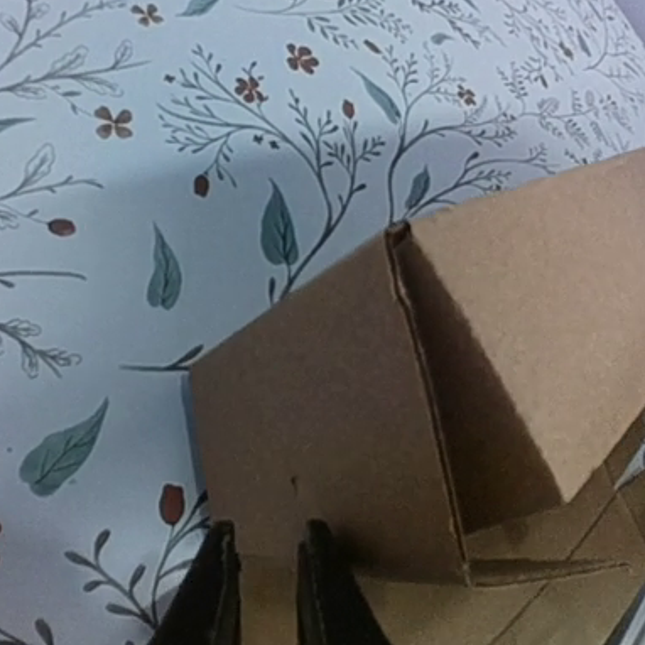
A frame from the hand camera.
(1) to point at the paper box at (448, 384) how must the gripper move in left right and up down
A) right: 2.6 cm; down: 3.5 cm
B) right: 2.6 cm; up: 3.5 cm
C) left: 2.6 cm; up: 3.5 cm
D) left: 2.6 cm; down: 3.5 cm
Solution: B
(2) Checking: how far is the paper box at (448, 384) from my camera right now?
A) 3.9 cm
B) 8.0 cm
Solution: B
